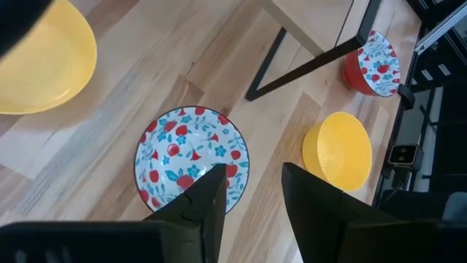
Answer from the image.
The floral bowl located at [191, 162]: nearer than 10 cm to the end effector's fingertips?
No
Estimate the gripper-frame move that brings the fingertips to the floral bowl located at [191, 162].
Left 6.2 cm, down 7.2 cm, forward 15.5 cm
